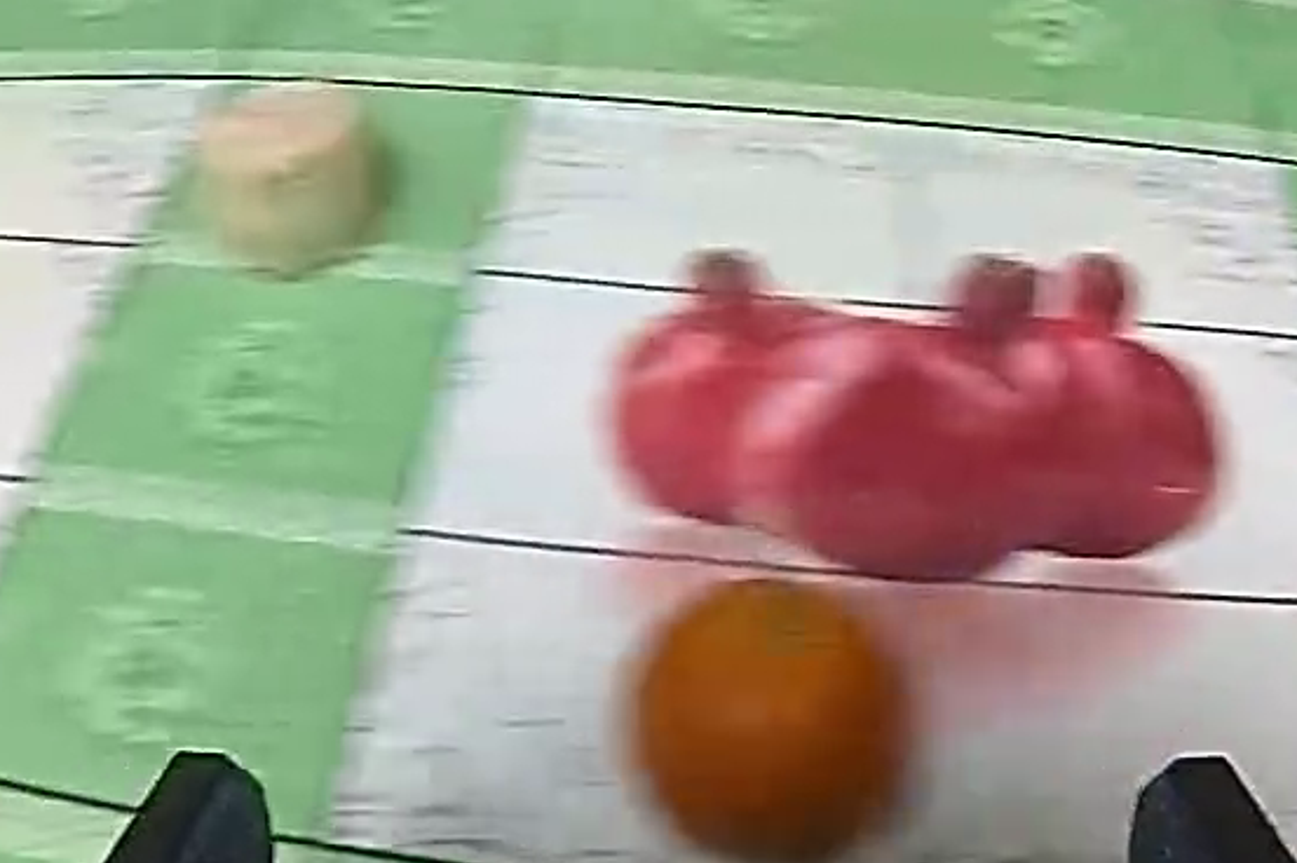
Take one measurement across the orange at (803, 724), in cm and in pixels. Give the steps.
Physical size ≈ 3.0 cm
Opposite edges: (632, 724), (908, 724)
Apparent size = 908 − 632 = 276 px
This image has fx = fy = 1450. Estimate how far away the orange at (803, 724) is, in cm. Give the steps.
Depth = focal length × physical size ÷ apparent size = 1450 × 3.0 ÷ 276 = 15.8 cm
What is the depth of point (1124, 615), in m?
0.181
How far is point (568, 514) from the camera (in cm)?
19.2
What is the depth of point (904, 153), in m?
0.241
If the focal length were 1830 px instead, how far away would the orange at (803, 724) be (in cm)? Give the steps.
Depth = focal length × physical size ÷ apparent size = 1830 × 3.0 ÷ 276 = 19.9 cm
